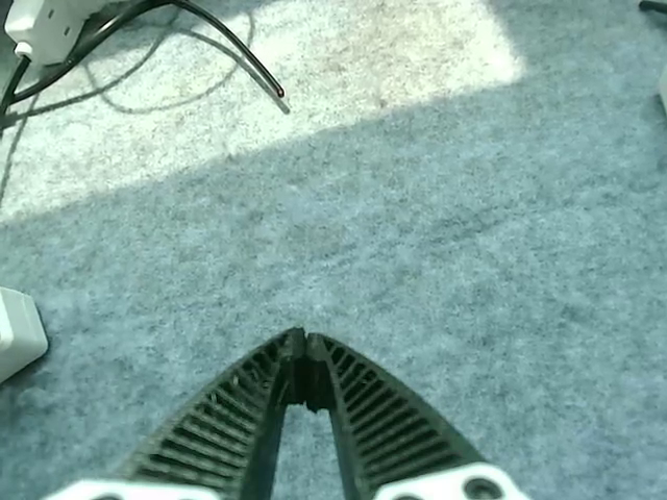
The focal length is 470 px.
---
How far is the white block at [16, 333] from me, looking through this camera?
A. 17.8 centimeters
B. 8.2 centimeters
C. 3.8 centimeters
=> A. 17.8 centimeters
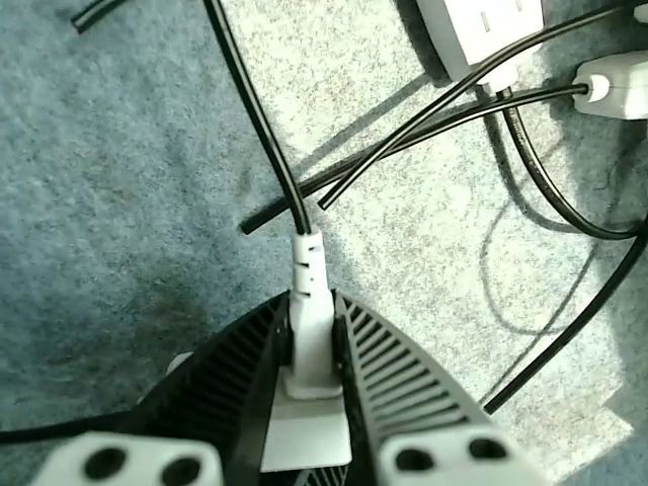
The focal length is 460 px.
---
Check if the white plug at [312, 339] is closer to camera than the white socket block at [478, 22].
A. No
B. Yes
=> B. Yes
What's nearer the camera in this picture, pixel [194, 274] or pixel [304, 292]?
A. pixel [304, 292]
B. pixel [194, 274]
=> A. pixel [304, 292]
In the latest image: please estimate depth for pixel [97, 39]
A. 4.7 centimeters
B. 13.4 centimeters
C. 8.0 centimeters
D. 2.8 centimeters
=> B. 13.4 centimeters
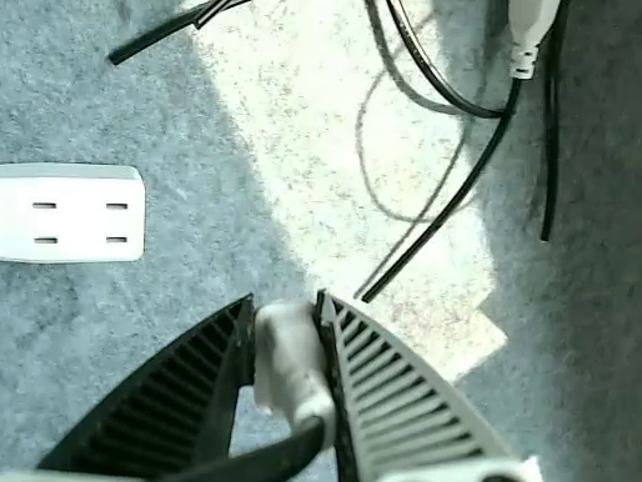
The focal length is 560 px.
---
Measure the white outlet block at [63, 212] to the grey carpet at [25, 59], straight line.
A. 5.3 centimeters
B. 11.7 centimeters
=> A. 5.3 centimeters
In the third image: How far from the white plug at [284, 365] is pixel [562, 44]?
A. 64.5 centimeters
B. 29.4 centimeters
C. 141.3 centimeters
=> B. 29.4 centimeters
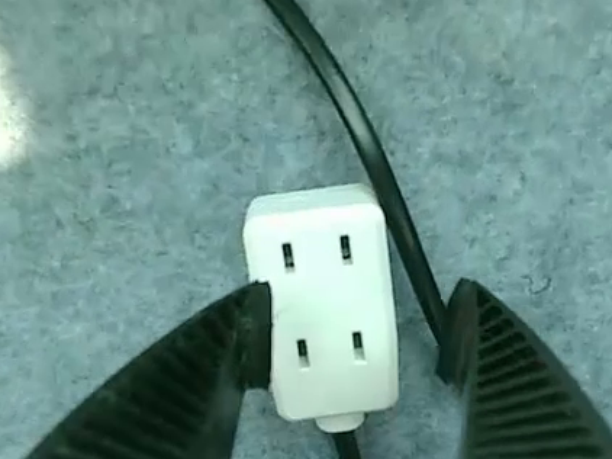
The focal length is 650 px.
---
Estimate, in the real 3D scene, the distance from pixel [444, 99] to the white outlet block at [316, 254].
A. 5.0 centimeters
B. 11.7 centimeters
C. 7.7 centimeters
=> A. 5.0 centimeters
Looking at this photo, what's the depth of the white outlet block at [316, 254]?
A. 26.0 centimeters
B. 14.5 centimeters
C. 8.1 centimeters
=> B. 14.5 centimeters
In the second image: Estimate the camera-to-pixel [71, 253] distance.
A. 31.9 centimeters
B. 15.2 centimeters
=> B. 15.2 centimeters
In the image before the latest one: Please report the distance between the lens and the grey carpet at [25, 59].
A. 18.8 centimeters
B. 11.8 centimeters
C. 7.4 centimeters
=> A. 18.8 centimeters
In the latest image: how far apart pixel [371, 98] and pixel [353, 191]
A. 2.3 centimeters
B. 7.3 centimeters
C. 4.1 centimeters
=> A. 2.3 centimeters
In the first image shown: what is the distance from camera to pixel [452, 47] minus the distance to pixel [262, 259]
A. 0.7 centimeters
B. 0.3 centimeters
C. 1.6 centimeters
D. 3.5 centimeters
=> D. 3.5 centimeters
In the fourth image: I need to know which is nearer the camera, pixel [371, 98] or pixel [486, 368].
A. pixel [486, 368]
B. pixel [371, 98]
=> A. pixel [486, 368]
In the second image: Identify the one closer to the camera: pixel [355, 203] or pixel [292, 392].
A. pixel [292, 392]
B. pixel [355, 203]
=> A. pixel [292, 392]
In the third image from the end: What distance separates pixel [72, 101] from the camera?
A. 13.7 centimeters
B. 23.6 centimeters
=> A. 13.7 centimeters
